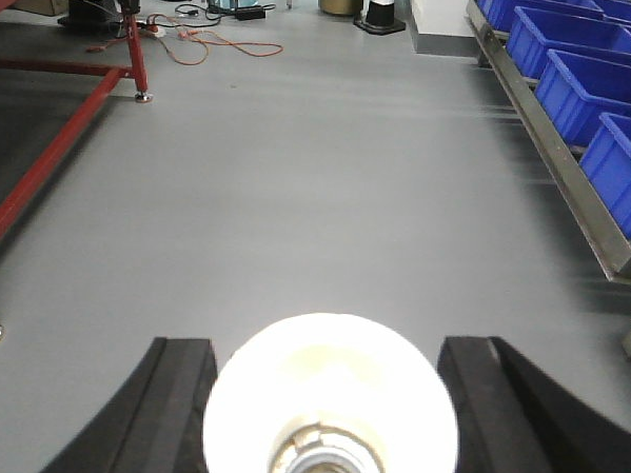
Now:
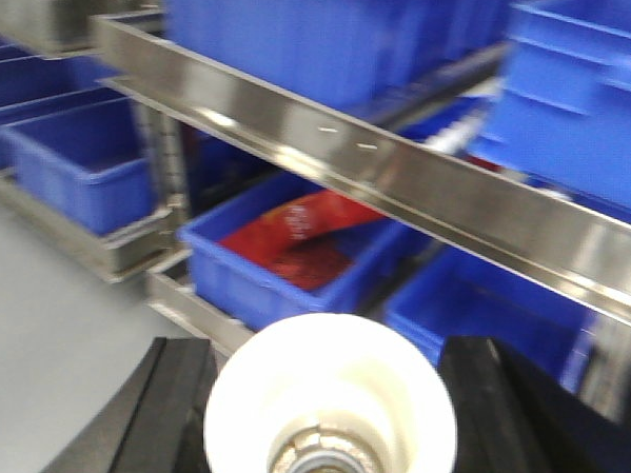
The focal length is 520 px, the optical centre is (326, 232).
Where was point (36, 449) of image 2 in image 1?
[198, 301]
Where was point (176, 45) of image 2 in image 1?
out of view
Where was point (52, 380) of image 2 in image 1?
[215, 257]
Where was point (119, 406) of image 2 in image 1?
on the gripper
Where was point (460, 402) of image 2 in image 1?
on the gripper
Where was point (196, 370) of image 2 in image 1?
on the gripper
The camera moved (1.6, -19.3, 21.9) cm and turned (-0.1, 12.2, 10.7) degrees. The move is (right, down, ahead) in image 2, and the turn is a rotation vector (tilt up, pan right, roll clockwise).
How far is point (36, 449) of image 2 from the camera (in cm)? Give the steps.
Same point in image 1: (198, 301)
Lens distortion: small
With the camera's turn undone = (198, 301) rotated by (0.1, -12.2, -10.7) degrees = (90, 341)
Shift in y = 341 - 449 = -108 px
Pixels from centre = 341 - 232 = 109 px
Depth = (focal length * move down - pixels from centre * move ahead) / shift = (520 * (-19.3) - 109 * 21.9) / (-108) = (-10036 - 2387.1) / (-108) = -12423.1 / (-108) = 115.0 cm
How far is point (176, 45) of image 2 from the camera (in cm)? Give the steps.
Same point in image 1: out of view, so can't triangulate
Depth by eye ≈ 77.0 cm
